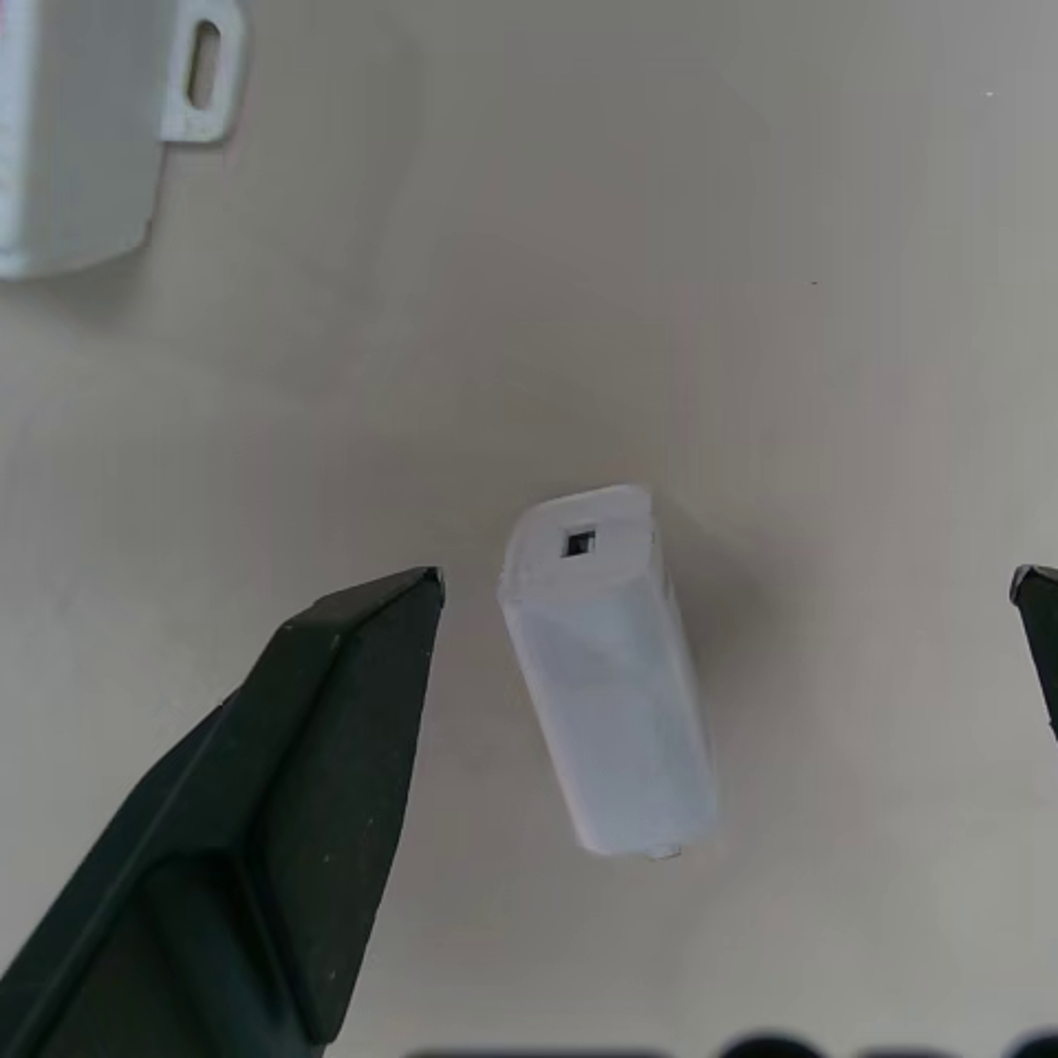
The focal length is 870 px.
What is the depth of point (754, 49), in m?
0.119
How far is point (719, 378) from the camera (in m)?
0.138
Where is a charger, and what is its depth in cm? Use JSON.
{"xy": [600, 668], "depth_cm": 12.2}
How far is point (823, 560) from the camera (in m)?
0.151
